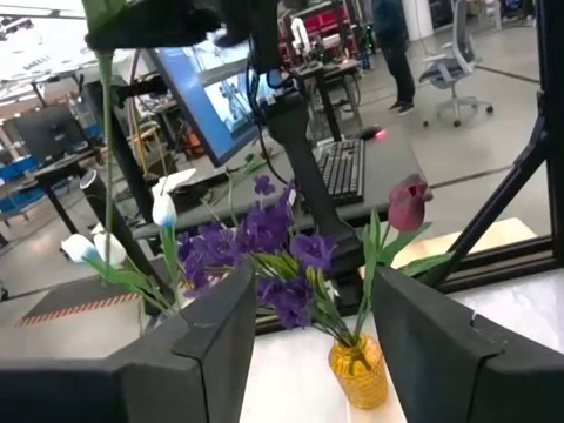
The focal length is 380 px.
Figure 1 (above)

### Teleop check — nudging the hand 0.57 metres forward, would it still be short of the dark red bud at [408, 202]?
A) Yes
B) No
B

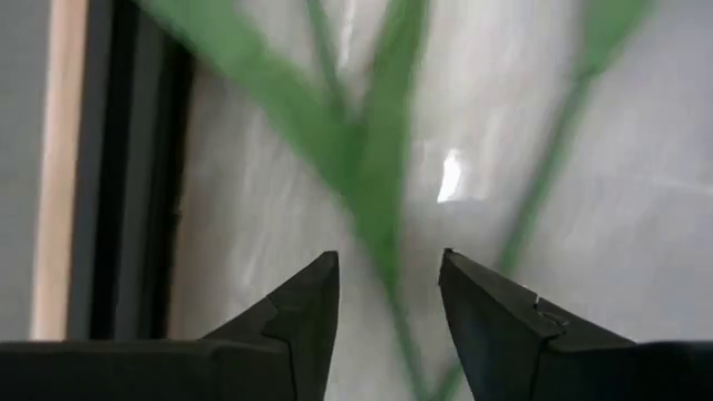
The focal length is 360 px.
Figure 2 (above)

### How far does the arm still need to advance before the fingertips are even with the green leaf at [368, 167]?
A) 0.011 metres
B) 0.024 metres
A

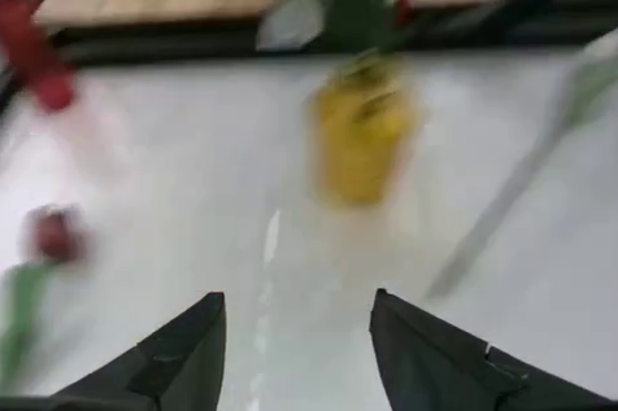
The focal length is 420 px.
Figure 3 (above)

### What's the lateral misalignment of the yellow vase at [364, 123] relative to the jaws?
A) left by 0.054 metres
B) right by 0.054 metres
B

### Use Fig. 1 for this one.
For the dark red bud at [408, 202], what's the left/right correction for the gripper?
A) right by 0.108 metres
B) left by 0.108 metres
A

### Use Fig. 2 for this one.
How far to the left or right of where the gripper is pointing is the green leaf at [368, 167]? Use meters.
Left by 0.008 metres.

